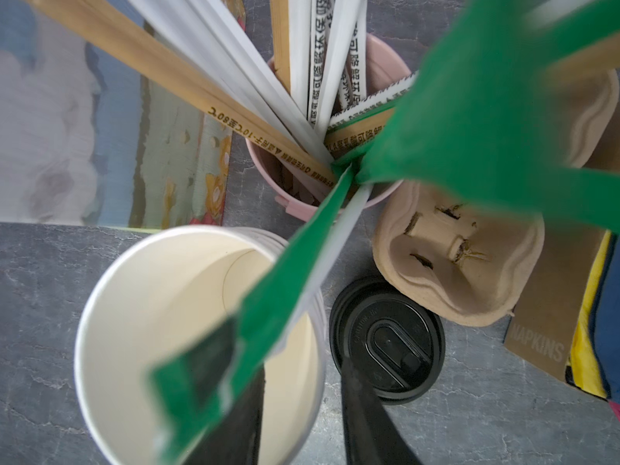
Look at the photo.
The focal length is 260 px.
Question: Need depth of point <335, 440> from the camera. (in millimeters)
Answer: 250 millimeters.

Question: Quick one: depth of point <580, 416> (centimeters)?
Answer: 24.1 centimeters.

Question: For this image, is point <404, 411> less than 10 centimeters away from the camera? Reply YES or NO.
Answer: NO.

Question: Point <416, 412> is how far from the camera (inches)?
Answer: 9.7 inches.

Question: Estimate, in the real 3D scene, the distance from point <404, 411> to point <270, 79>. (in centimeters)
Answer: 27.7 centimeters.

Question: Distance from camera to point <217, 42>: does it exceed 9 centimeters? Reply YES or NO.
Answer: YES.

